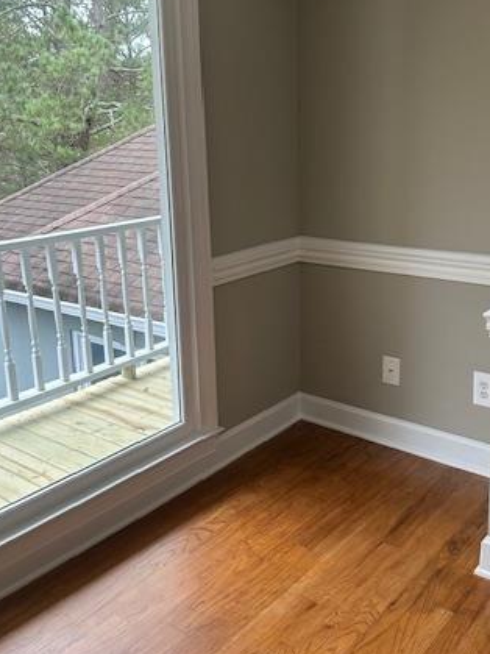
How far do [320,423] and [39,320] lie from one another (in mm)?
1386

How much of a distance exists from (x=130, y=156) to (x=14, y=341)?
41.0 inches

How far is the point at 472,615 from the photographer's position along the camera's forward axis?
1943 mm

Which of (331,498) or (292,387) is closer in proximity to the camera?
(331,498)

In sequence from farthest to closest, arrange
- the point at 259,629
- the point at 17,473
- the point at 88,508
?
the point at 17,473 > the point at 88,508 > the point at 259,629

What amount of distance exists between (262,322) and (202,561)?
102cm

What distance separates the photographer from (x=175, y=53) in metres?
2.24

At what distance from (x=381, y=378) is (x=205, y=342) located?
788 mm

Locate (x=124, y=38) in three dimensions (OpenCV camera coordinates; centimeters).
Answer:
(-43, -103, 235)

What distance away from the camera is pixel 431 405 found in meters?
2.75

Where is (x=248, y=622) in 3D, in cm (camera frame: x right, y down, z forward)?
(1, 82, 198)

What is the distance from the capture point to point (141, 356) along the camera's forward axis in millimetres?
3497

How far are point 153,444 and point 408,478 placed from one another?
98 cm

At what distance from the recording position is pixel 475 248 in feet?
8.07

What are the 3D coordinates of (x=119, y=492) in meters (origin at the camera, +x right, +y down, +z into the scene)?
(-0.43, 0.56, 2.40)

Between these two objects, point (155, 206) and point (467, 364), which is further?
point (155, 206)

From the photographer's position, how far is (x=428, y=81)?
2.41 metres

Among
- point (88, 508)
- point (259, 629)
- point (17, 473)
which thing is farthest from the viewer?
point (17, 473)

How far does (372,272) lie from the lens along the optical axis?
2773 millimetres

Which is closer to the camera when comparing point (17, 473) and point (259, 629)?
point (259, 629)

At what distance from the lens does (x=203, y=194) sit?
2.45 metres

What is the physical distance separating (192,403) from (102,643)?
3.07 feet

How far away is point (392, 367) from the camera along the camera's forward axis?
2827 millimetres
